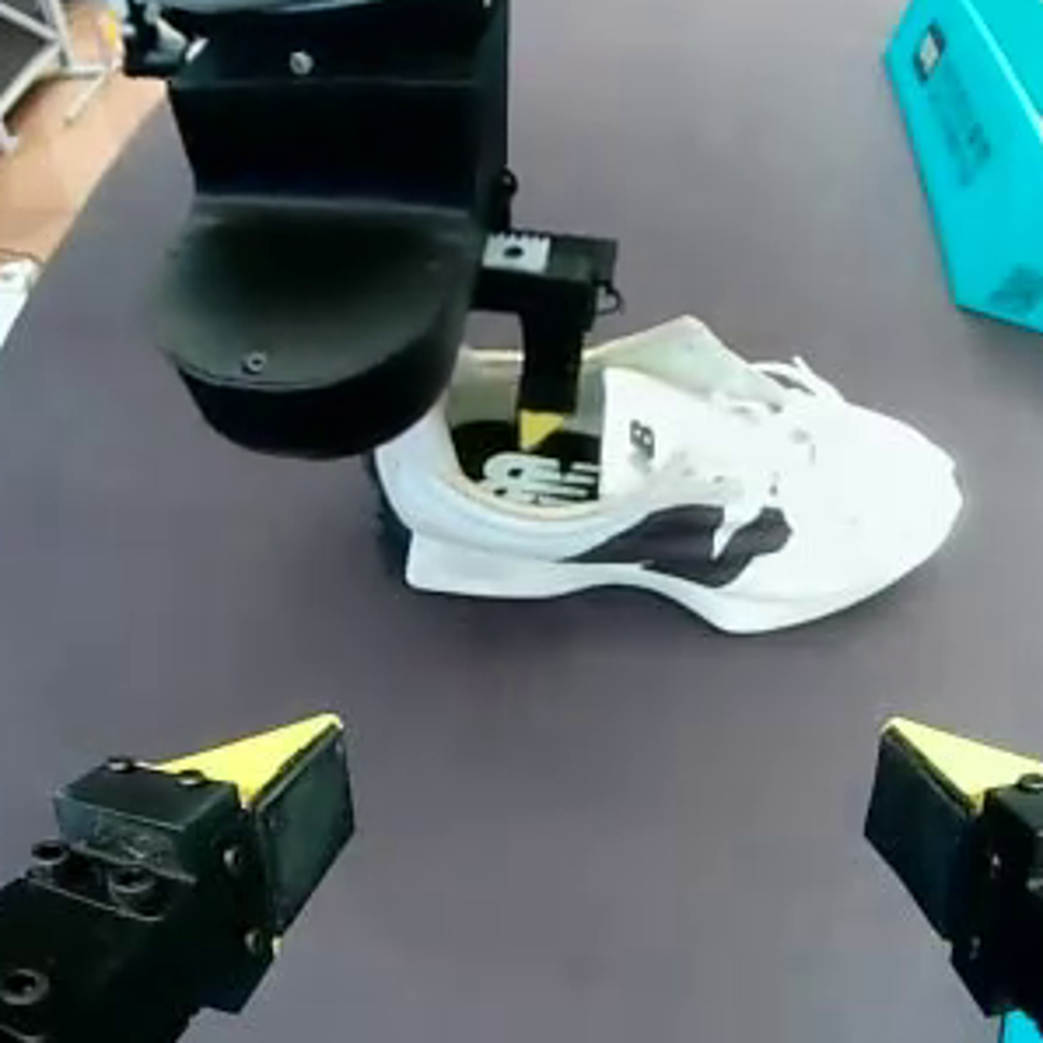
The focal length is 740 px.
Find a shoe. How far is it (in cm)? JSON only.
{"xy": [715, 481], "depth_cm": 28.9}
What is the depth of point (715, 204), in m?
0.49
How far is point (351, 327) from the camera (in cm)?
13.5
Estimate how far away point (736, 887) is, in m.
0.30
